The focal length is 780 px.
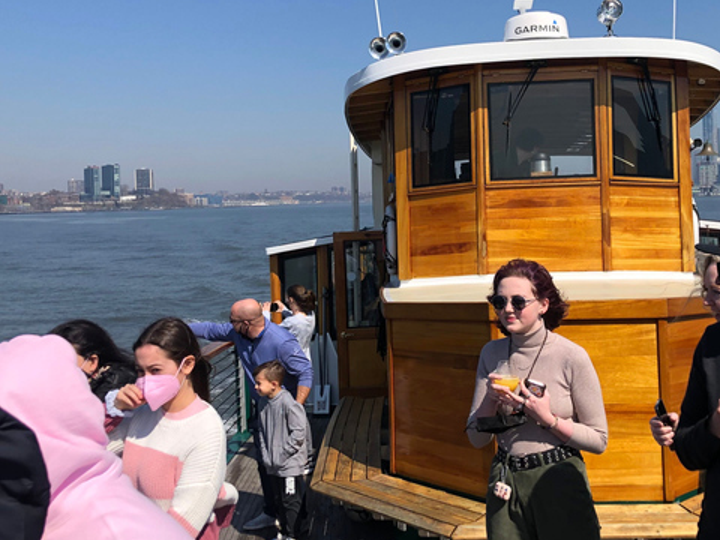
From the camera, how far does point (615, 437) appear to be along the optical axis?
428 centimetres

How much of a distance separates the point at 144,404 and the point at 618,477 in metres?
2.70

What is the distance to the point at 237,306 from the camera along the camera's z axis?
5.51 m

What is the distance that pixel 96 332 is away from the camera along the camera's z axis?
3.42m

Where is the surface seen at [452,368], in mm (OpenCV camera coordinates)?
(557, 588, 4638)

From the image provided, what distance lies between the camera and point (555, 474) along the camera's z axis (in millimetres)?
2999

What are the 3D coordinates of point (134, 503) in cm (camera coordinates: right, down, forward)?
(-38, 39, 136)

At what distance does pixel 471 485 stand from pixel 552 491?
163cm

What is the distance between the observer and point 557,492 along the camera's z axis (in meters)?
2.99

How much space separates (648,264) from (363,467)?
2367 millimetres

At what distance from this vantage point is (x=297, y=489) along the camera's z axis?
524 centimetres

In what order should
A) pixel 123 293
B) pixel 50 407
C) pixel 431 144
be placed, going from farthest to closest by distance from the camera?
pixel 123 293 > pixel 431 144 > pixel 50 407

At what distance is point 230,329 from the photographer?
6790 millimetres

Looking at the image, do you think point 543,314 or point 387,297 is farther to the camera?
point 387,297

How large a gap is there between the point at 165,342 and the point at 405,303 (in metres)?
2.06

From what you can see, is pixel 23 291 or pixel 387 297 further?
pixel 23 291

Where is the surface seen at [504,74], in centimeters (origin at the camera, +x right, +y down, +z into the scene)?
(93, -126, 492)

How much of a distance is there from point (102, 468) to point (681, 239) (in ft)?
14.5

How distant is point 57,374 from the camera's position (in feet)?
4.46

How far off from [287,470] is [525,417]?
2.54m

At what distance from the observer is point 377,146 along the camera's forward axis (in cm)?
955

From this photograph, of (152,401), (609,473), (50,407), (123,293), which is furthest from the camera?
(123,293)
